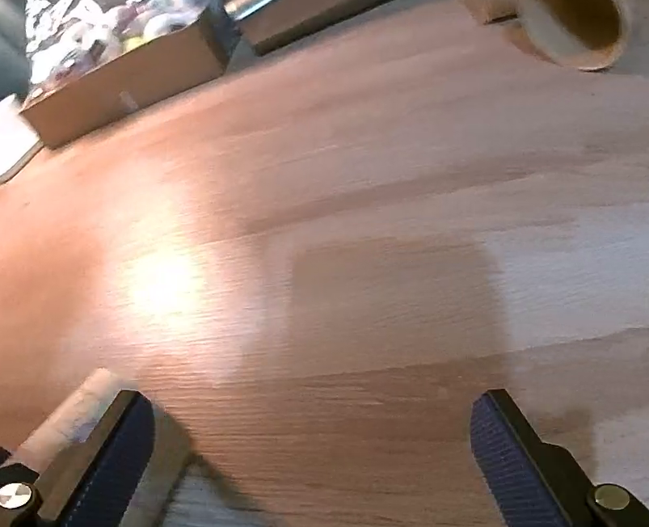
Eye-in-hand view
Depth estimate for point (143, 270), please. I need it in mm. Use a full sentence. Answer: The depth of point (143, 270) is 303mm.
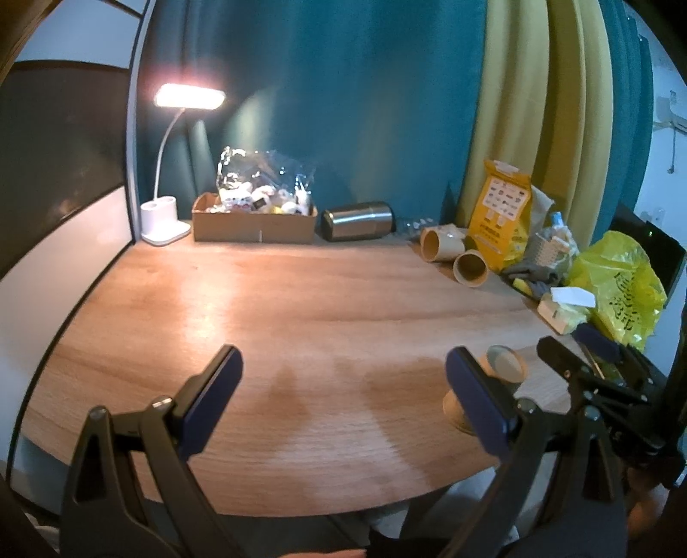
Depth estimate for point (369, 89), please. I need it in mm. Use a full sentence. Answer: The depth of point (369, 89) is 477mm.
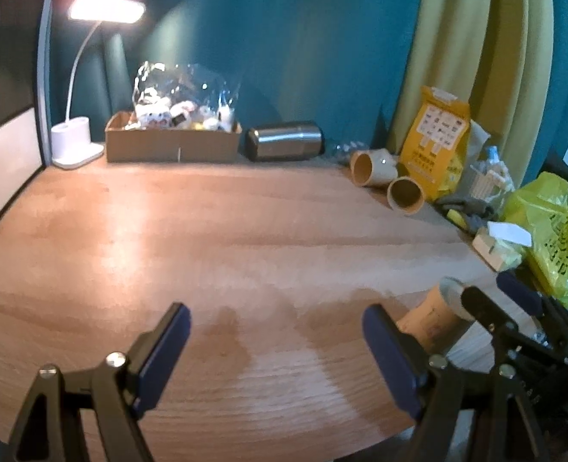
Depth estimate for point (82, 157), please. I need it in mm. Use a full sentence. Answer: The depth of point (82, 157) is 370mm.
